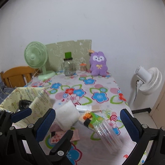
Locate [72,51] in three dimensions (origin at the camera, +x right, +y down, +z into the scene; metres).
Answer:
(-0.092, -0.276, 0.656)

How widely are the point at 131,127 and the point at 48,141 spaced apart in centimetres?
23.2

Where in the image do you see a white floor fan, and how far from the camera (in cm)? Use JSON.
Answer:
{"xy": [147, 81], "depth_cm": 50.1}

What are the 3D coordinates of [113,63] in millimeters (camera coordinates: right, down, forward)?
(288, -183, 669)

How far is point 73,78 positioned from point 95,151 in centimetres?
48.2

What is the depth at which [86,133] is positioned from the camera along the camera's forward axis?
201 millimetres

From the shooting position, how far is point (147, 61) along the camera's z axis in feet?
1.987

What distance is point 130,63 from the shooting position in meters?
0.647

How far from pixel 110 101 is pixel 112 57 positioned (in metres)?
0.471

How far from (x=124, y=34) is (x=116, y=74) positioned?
403mm

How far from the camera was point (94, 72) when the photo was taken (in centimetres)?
56.9

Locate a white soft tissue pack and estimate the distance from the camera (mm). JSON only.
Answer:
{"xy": [67, 116], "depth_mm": 215}

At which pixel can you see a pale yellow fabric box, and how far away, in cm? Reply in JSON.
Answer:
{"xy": [37, 102], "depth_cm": 21.5}

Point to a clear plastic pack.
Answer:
(107, 134)

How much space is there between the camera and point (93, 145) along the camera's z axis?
0.164 meters

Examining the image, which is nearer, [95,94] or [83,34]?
[95,94]

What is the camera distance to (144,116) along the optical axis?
2.931 feet

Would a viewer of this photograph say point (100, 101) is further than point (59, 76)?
No

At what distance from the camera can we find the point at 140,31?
476mm

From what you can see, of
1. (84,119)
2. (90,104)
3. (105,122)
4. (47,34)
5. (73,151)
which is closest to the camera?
(73,151)

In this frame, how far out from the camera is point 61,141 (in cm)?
7.4

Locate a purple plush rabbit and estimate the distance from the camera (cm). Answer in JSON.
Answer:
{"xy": [98, 65], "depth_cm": 56.2}
